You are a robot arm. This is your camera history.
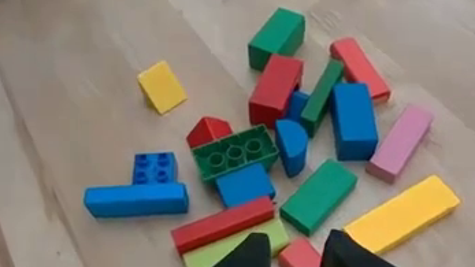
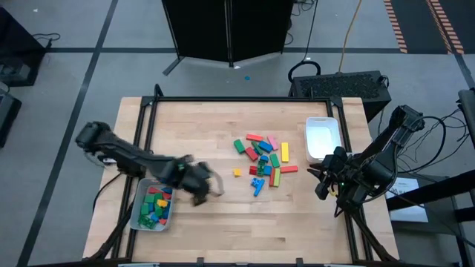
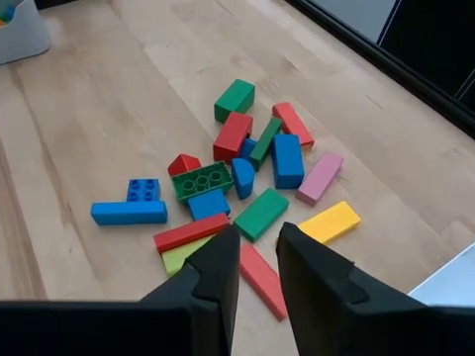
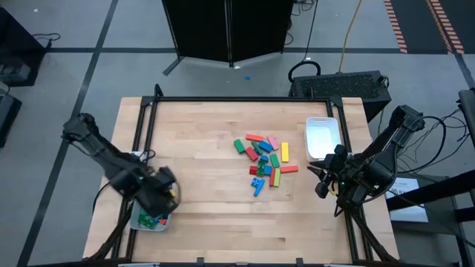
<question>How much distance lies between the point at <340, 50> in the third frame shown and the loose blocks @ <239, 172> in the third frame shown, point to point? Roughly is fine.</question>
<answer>It comes to 0.33 meters.</answer>
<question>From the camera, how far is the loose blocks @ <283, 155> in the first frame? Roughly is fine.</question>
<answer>Its depth is about 0.35 meters.</answer>
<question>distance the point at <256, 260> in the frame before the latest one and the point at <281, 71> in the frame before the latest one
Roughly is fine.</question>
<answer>Looks like 0.32 meters.</answer>
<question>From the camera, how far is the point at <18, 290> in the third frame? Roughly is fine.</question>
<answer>Depth: 0.30 meters.</answer>
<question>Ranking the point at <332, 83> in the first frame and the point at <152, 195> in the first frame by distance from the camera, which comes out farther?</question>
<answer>The point at <332, 83> in the first frame is deeper.</answer>
